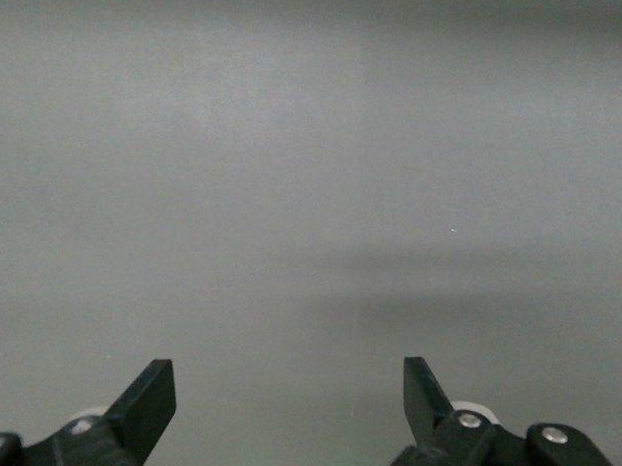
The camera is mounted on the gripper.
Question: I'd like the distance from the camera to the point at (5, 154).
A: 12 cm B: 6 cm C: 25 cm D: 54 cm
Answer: D

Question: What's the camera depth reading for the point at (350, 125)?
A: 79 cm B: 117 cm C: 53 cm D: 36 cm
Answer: C

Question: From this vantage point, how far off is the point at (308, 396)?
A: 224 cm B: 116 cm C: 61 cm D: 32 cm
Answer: C

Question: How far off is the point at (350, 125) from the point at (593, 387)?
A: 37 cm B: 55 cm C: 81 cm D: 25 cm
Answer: B

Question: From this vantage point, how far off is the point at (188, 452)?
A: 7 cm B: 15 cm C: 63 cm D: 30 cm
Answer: C

